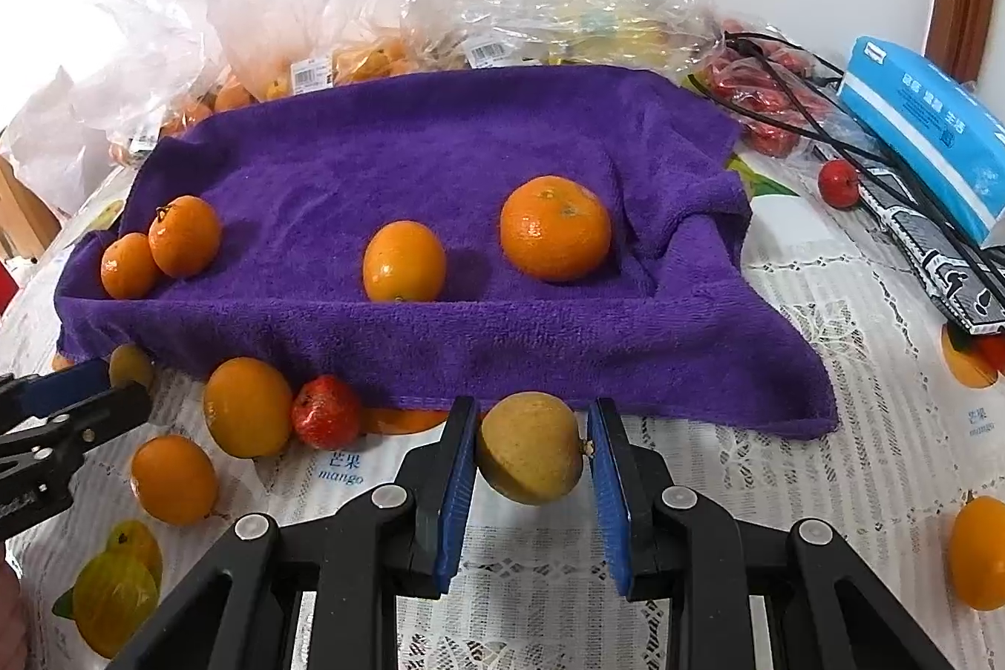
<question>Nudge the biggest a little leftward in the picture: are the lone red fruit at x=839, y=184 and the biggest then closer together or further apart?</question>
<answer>Further apart</answer>
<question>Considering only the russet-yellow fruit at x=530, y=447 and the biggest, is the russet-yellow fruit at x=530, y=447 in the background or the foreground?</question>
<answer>The foreground</answer>
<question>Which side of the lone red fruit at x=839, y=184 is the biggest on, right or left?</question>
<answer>Left</answer>
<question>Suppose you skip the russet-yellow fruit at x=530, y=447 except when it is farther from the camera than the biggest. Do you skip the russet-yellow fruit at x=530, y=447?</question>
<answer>Yes</answer>
